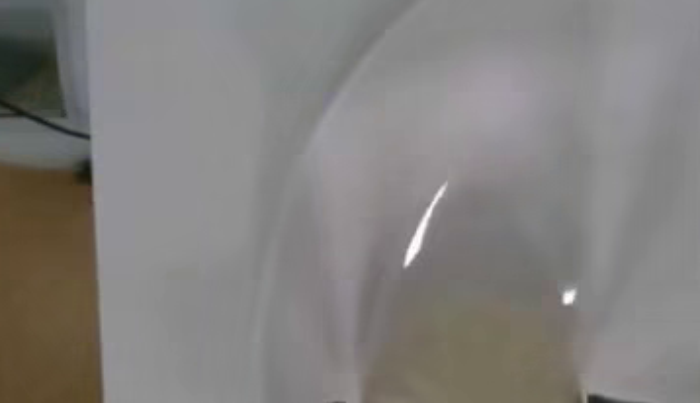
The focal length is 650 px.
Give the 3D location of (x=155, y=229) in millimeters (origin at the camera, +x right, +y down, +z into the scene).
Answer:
(-76, 12, 270)

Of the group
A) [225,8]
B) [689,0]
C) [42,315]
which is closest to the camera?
[689,0]

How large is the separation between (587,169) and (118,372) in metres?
0.204

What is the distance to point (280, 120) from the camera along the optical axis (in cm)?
26.2

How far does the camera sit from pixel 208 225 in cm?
26.6

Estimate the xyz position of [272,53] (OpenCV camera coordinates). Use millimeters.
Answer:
(-28, -56, 263)

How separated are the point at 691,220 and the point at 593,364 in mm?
67

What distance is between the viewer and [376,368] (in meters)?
0.261

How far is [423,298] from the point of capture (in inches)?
9.77

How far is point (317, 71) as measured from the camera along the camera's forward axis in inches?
10.25

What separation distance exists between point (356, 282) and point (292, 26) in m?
0.101

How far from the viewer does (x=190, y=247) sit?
0.877 ft

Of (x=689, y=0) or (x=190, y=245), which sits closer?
(x=689, y=0)

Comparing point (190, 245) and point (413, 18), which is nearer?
point (413, 18)

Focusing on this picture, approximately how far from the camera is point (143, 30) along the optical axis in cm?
27.2

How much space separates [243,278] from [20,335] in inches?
38.85

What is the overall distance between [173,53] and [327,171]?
0.081 meters

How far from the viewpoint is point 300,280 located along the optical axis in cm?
24.1

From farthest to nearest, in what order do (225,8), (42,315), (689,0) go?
(42,315)
(225,8)
(689,0)

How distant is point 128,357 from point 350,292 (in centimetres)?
9.7

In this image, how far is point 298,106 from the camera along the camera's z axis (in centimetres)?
26.1

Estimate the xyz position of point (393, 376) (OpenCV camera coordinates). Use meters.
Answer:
(0.018, 0.071, 0.259)

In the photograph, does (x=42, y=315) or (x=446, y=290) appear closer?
(x=446, y=290)
